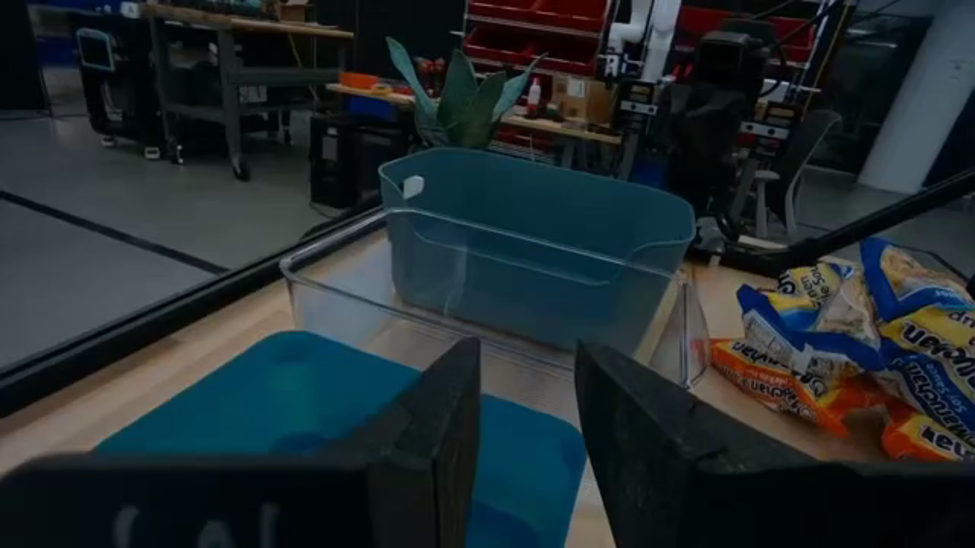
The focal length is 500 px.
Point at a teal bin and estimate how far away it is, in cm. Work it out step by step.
Position in the image: (540, 248)
Edges: (388, 219), (670, 282)
Size in pixels = sqrt((670 - 388)^2 + (282 - 219)^2) = 289 px
Physical size: about 22.9 cm
Distance = focal length * physical size / size in pixels = 500 * 22.9 / 289 = 39.6 cm
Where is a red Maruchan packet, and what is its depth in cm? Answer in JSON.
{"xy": [811, 396], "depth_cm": 36.0}
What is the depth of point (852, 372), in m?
0.352
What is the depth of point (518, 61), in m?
3.533
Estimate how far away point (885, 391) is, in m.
0.360
